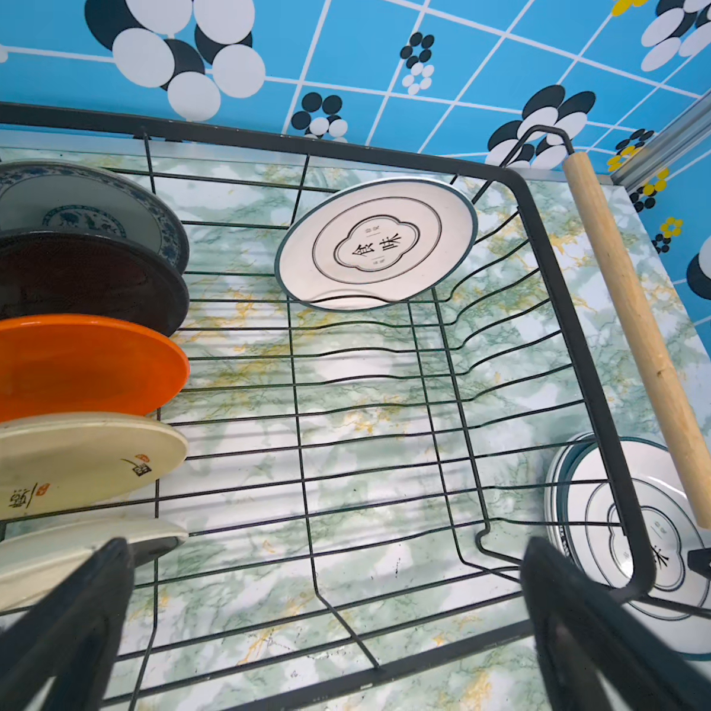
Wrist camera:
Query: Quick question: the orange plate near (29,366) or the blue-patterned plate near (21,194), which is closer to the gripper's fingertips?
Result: the orange plate
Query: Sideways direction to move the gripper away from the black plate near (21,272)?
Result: right
